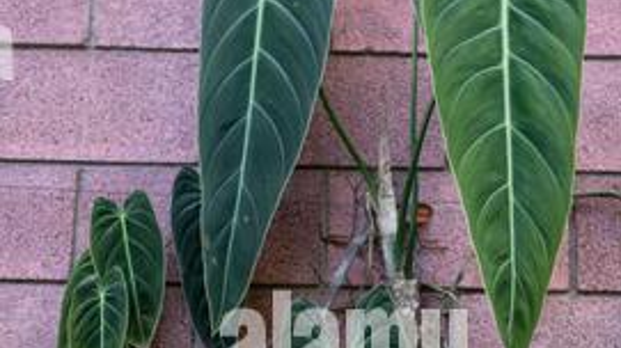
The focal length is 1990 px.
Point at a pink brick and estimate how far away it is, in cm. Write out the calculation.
Pixel: (431, 236)
Opposite edges: (331, 214), (567, 269)
Apparent size = √((567 − 331)² + (269 − 214)²) = 242 px
True size ≈ 41.4 cm
Depth = focal length × true size / apparent size = 1990 × 41.4 / 242 = 340.4 cm
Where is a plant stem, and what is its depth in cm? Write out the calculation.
Pixel: (411, 147)
Opposite edges: (406, 275), (415, 14)
Apparent size = √((415 − 406)² + (275 − 14)²) = 261 px
True size ≈ 42.3 cm
Depth = focal length × true size / apparent size = 1990 × 42.3 / 261 = 322.5 cm
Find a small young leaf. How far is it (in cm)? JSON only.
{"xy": [193, 255], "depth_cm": 328.5}
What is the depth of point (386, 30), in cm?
344.2
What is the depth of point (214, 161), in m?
2.845
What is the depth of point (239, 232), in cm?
276.6
